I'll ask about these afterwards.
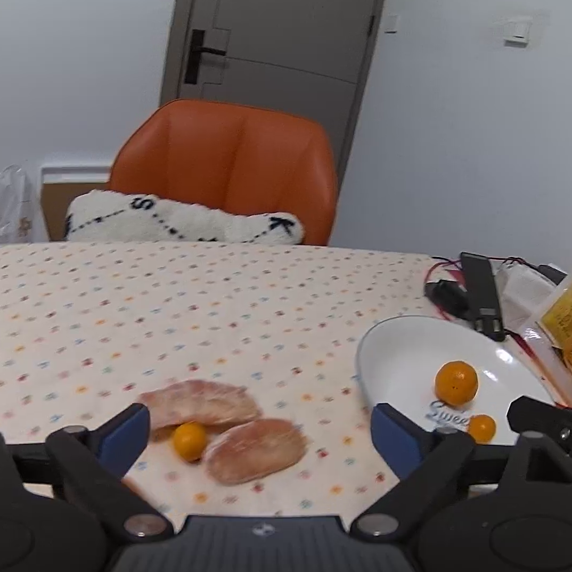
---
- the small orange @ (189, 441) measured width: 2.4 centimeters.
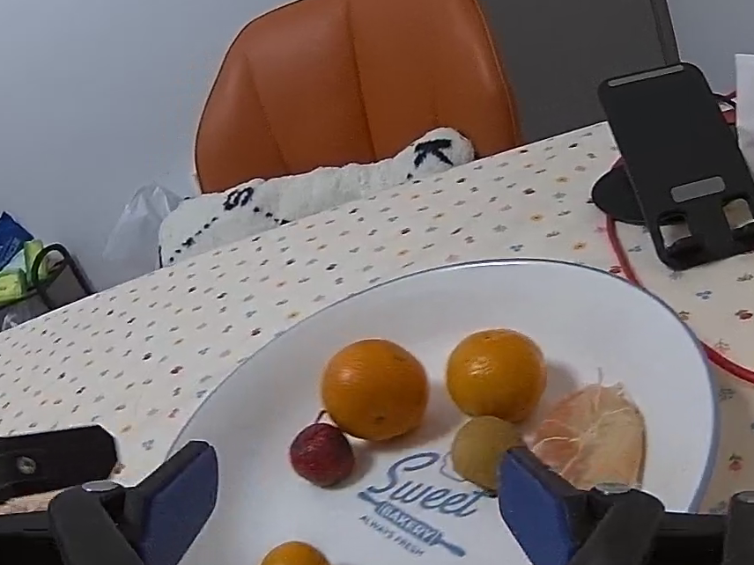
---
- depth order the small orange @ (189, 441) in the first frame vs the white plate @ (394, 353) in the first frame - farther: The white plate.
